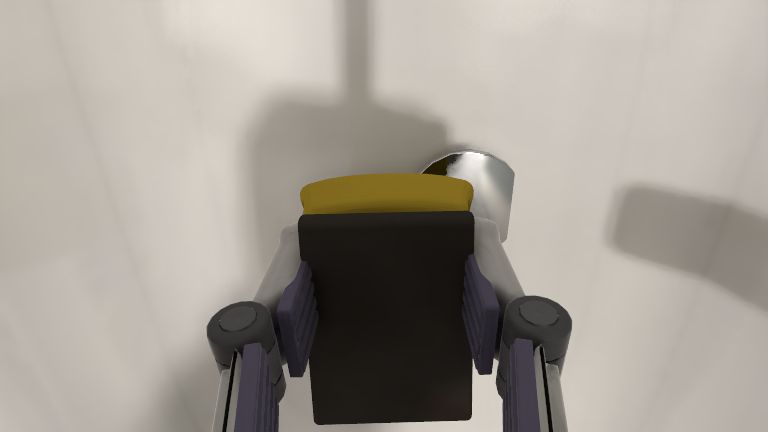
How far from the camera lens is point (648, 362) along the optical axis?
0.727ft

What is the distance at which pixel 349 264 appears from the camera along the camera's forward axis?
0.403 feet

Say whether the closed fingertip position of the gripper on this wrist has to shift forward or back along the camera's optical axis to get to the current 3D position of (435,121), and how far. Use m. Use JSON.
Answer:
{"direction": "forward", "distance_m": 0.066}

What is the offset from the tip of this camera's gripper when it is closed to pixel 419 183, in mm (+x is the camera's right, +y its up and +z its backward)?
(10, 29, -1)

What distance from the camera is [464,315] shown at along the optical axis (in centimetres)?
12.8

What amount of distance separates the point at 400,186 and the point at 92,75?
137 mm

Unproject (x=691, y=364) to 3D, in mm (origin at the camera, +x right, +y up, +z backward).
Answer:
(146, -71, -203)

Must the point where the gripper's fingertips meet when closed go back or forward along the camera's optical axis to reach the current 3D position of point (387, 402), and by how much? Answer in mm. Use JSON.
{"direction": "forward", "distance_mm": 20}

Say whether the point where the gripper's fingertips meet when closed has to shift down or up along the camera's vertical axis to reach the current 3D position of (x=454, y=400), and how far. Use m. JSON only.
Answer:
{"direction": "down", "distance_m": 0.049}

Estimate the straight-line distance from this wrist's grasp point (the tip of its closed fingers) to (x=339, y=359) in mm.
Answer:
35

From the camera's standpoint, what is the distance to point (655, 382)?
0.731ft

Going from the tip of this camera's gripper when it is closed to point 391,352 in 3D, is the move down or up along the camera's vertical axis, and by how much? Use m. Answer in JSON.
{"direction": "down", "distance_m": 0.027}

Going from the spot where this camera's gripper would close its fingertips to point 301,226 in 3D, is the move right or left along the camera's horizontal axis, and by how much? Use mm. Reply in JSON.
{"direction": "left", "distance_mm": 24}

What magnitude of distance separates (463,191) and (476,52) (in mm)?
83

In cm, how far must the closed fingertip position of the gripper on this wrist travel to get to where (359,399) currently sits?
5.2

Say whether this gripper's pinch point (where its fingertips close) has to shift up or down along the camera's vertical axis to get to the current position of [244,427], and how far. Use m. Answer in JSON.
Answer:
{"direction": "down", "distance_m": 0.020}

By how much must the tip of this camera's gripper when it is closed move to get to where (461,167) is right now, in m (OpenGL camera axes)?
(0.036, 0.042, -0.073)

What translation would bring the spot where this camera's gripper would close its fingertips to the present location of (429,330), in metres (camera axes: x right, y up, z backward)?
(0.013, -0.018, -0.002)

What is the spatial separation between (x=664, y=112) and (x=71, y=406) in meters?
0.289

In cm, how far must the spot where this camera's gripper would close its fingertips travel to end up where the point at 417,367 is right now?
3.6
